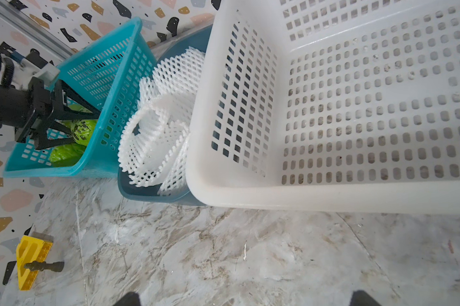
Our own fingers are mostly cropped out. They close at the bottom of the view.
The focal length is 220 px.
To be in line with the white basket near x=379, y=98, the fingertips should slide 13.3 centimeters right.
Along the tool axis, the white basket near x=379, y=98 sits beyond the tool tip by 17.0 centimeters.
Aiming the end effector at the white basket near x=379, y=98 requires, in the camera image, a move up.
